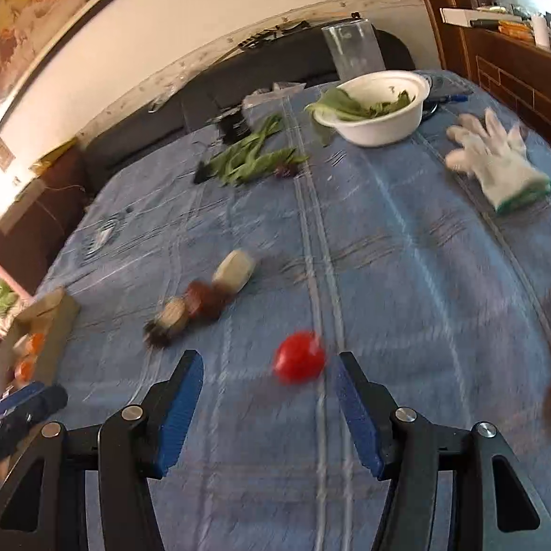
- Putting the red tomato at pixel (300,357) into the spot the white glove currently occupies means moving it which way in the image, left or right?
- right
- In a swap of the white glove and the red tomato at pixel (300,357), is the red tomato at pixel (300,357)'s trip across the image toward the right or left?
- right
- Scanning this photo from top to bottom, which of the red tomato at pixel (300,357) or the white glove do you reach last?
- the red tomato
